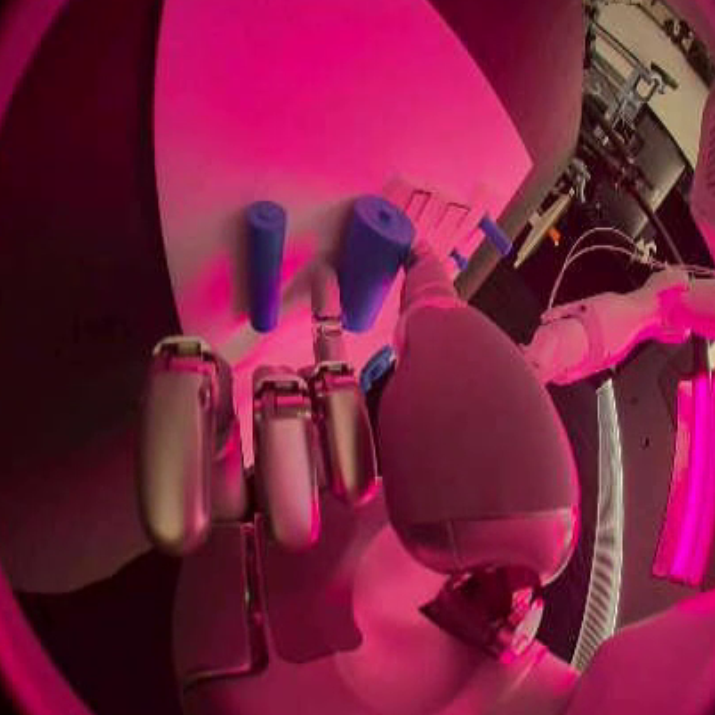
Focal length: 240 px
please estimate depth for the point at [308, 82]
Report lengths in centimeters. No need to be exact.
From where the picture was taken, the point at [308, 82] is about 6 centimeters away.
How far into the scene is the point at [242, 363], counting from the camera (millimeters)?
The depth of the point at [242, 363] is 147 millimeters.
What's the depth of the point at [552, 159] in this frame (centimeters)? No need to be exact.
From where the picture was taken, the point at [552, 159] is about 28 centimeters away.
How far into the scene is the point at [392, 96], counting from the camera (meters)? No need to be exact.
The point at [392, 96] appears at a camera distance of 0.08 meters.
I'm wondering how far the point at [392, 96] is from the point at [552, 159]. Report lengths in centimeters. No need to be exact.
The real-world distance between the point at [552, 159] and the point at [392, 96] is approximately 43 centimeters.
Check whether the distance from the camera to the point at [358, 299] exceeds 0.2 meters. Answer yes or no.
No
